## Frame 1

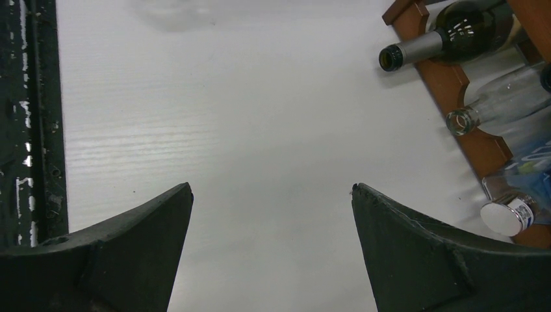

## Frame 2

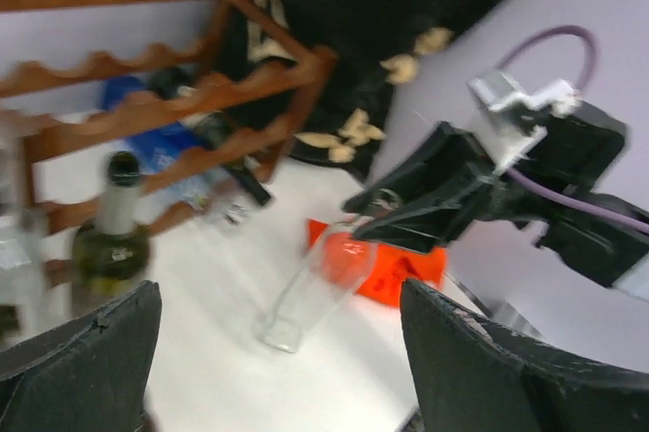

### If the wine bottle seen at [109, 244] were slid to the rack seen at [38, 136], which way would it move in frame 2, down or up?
Up

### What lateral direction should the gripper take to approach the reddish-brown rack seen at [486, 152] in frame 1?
Right

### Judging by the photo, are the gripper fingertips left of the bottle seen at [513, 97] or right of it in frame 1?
Left

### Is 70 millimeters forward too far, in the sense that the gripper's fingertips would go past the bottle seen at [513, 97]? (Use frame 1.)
No

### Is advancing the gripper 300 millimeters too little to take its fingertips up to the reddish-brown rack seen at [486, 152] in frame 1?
No

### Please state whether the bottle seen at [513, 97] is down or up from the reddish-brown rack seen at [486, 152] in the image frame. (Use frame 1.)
Up

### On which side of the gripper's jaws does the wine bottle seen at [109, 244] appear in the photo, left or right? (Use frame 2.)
Left

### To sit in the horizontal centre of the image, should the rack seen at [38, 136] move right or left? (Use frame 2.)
Right

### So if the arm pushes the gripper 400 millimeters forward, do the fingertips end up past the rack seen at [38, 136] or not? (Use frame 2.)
Yes

